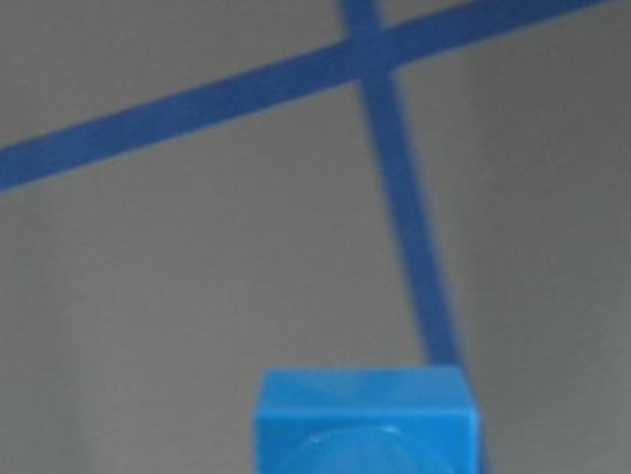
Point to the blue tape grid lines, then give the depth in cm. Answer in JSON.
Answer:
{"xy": [378, 42], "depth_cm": 23.3}

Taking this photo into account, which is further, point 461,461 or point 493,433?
point 493,433

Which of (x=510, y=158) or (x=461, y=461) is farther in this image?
(x=510, y=158)

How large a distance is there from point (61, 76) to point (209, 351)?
3.19 inches

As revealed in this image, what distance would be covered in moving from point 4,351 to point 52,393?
0.055 feet

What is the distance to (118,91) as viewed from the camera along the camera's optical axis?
22.7cm

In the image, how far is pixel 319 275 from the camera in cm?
24.0

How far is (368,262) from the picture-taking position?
24.1cm

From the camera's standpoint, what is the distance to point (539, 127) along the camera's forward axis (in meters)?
0.241

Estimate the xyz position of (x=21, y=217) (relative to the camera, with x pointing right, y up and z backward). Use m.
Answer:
(-0.076, 0.005, -0.229)

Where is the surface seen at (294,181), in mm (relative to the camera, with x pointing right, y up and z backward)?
(-6, 15, -235)

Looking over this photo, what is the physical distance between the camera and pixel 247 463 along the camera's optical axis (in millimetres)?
246

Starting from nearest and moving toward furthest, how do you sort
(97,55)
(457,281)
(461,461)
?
(461,461), (97,55), (457,281)

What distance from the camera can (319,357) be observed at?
0.243 meters

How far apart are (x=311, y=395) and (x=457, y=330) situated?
4.63 inches

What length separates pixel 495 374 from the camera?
25.1cm

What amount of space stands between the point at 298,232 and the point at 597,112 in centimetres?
8.7

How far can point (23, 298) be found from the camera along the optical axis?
232mm
